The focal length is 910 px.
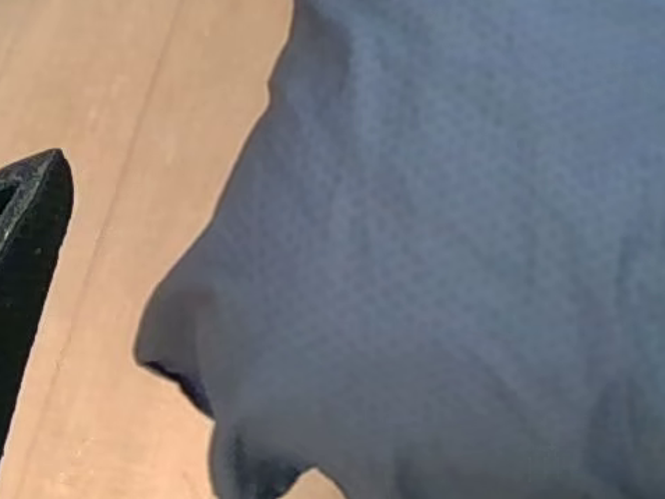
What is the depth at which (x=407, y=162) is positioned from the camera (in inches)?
16.78

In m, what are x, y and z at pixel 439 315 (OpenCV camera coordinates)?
(0.049, 0.029, 0.413)

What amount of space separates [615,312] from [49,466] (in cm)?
78.1

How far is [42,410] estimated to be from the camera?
1.038m

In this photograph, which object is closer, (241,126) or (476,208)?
(476,208)

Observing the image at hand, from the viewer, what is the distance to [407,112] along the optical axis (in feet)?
1.419

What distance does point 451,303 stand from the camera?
1.354 ft

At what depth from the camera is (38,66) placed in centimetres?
122.7

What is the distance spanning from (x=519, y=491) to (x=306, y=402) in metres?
0.120

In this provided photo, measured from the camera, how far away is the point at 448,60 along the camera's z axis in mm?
437

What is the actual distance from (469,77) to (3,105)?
931 mm

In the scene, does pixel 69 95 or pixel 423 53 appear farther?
pixel 69 95

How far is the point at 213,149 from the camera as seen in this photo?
1.159 m

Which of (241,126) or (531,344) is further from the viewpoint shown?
(241,126)

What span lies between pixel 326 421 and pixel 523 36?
0.697 feet

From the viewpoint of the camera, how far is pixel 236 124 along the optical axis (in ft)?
3.845

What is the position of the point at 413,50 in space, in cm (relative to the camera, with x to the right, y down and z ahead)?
(4.0, -9.8, 44.2)

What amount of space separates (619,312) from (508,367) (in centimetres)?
5.5

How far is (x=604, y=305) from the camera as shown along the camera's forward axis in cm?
39.9

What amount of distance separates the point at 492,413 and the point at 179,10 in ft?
3.161

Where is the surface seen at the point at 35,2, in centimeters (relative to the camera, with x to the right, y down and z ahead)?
(-42.0, -35.2, 127.1)
